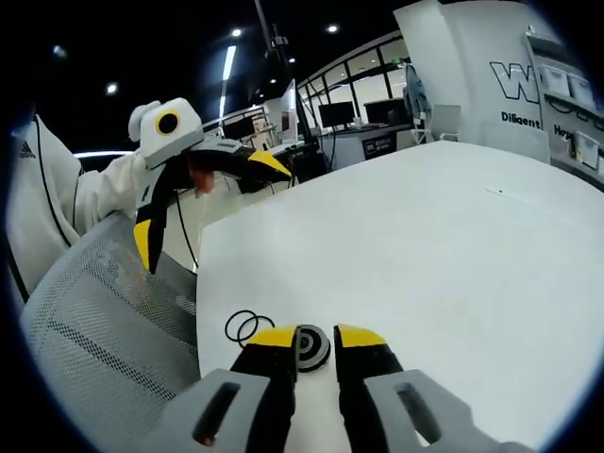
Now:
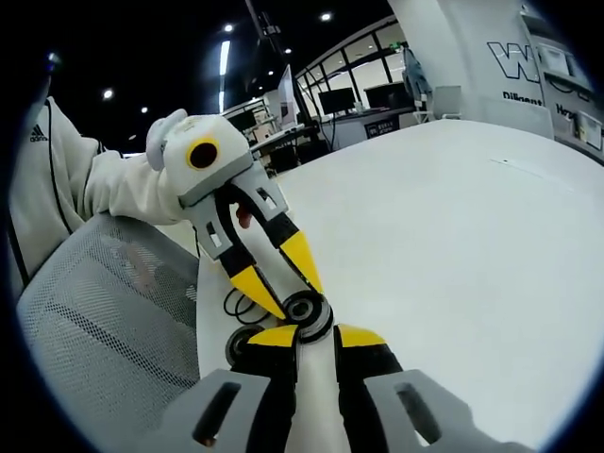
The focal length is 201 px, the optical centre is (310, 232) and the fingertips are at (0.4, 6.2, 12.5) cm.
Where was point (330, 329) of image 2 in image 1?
[329, 356]
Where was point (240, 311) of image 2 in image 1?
[242, 337]
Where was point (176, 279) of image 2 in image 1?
[175, 297]
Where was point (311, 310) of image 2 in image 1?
[312, 344]
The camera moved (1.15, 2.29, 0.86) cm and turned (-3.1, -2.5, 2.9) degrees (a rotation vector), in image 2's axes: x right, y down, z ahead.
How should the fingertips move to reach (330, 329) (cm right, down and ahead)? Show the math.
Match in image 1: (329, 356)
Lens distortion: too large to triangulate
Depth ≈ 13.7 cm
Right of the camera ≈ 1.4 cm
Down from the camera ≈ 7.3 cm
From the fingertips = (right, down, depth) - fingertips = (1.4, 7.3, 13.7) - (0.4, 6.2, 12.5) = (1.0, 1.1, 1.2) cm
Would the fingertips close on that exact spot? maybe
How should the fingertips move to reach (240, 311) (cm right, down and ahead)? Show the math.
Match in image 1: (242, 337)
Lens distortion: too large to triangulate
Depth ≈ 18.3 cm
Right of the camera ≈ -7.2 cm
Down from the camera ≈ 8.1 cm
From the fingertips = (right, down, depth) - fingertips = (-7.2, 8.1, 18.3) - (0.4, 6.2, 12.5) = (-7.6, 1.9, 5.8) cm
Would the fingertips close on that exact spot? no
